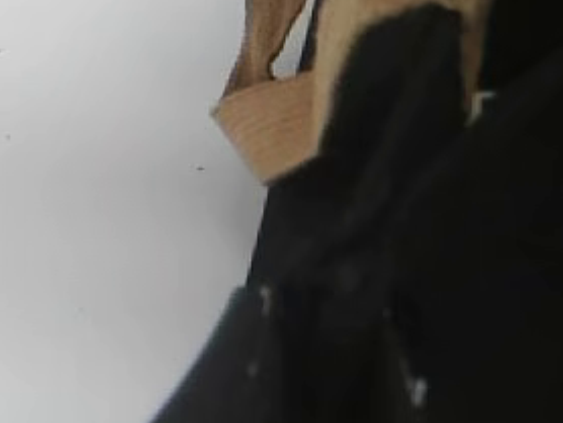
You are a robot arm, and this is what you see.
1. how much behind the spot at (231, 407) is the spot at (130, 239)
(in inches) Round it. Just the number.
9
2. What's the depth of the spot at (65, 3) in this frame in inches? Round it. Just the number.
15
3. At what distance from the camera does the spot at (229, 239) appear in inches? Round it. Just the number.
13
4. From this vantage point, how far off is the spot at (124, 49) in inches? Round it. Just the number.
14
